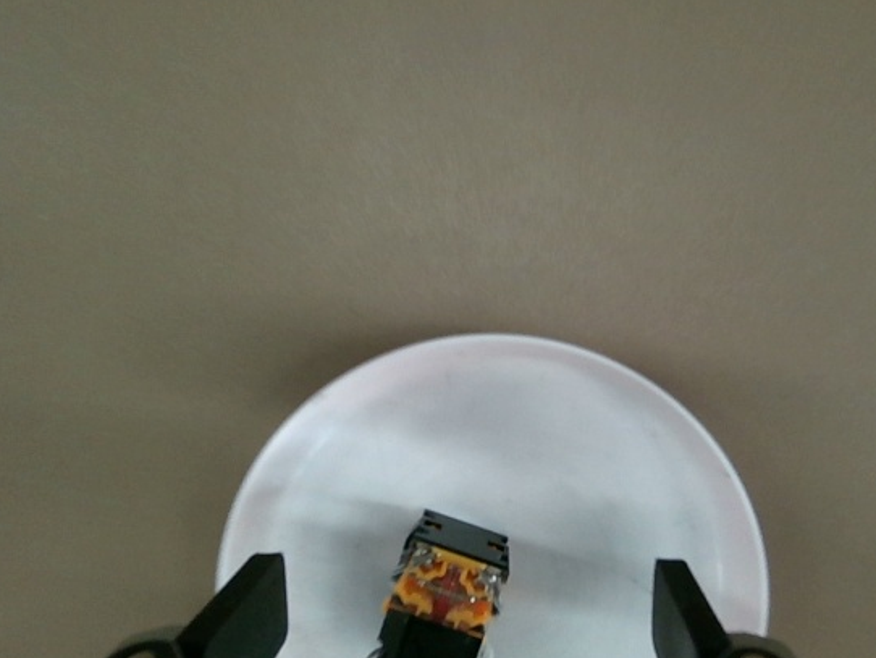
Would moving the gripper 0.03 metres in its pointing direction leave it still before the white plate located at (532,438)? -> Yes
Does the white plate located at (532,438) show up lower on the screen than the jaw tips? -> No
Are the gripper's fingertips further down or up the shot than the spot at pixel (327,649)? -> Up
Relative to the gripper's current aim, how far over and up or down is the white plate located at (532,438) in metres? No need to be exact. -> Right by 0.02 metres, up by 0.02 metres
